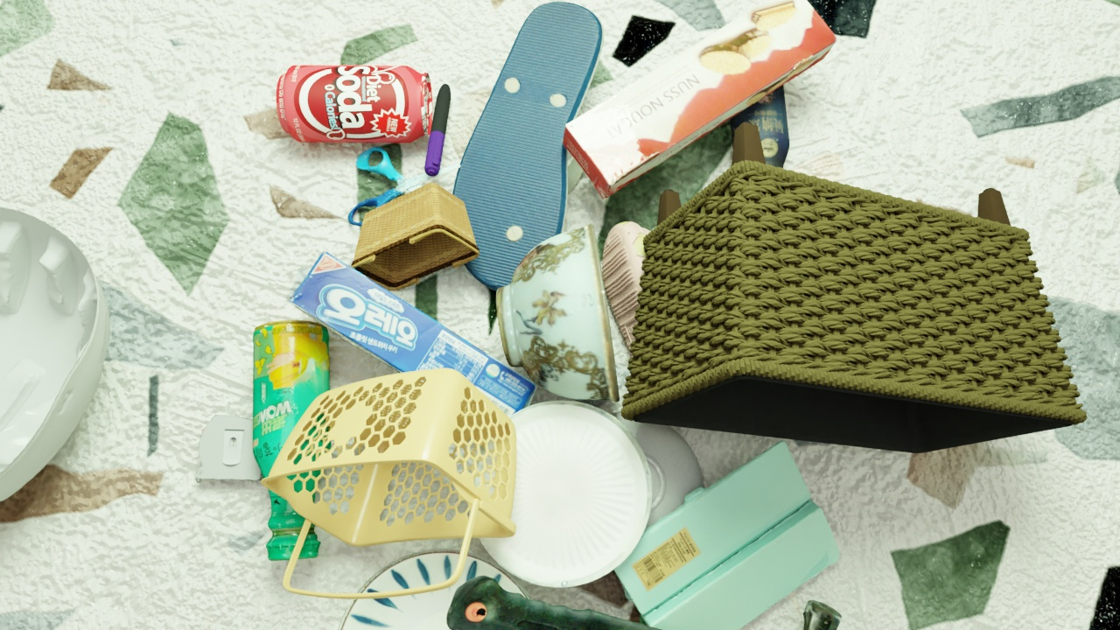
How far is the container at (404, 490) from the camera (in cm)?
64.6
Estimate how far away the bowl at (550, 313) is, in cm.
71.4
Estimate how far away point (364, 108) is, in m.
0.761
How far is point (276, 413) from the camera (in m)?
0.691
